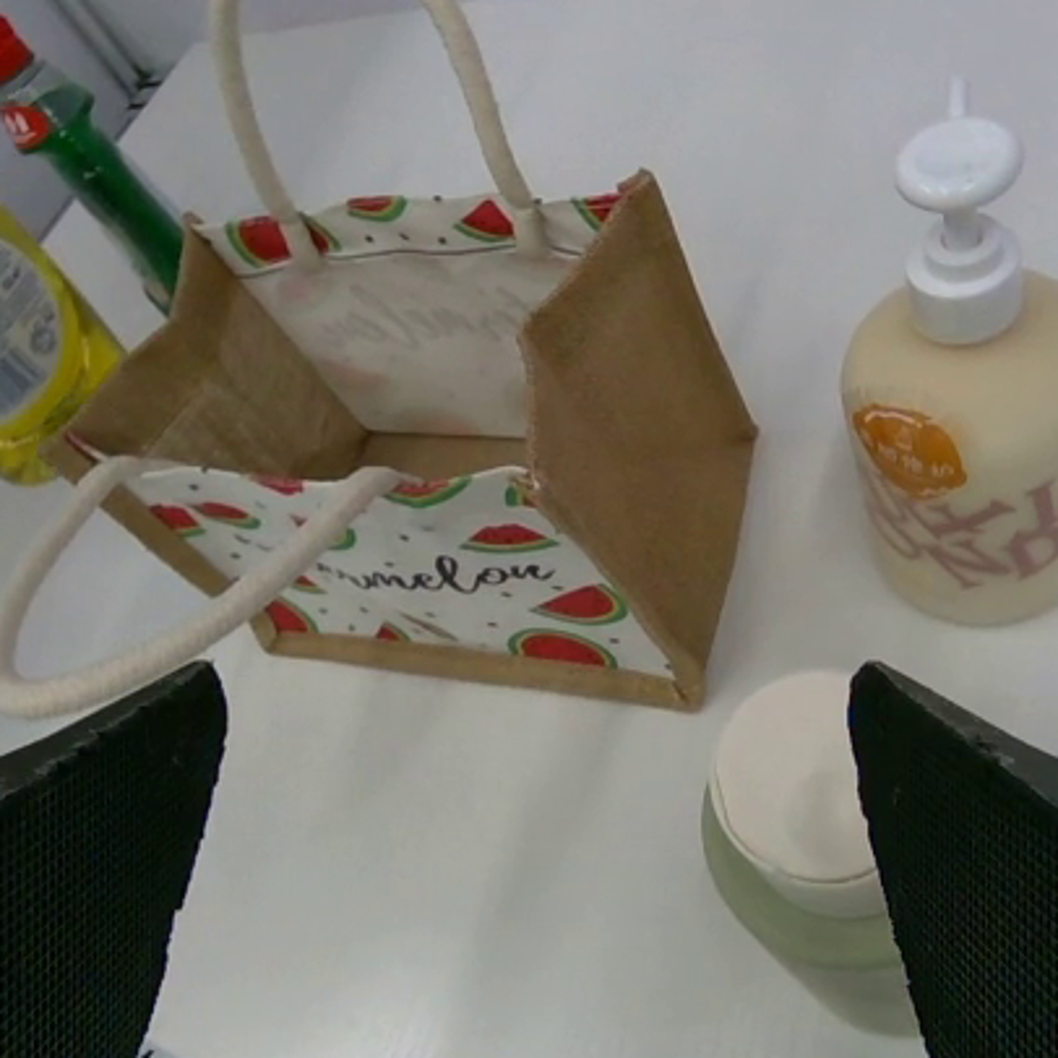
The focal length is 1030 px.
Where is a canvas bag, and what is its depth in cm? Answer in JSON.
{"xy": [496, 496], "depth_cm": 30.2}
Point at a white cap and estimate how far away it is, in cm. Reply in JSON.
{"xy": [785, 775], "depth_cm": 21.8}
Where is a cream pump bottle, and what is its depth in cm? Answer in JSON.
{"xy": [978, 371], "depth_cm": 28.4}
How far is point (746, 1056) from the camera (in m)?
0.330
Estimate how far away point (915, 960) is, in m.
0.122
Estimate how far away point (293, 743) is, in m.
0.462
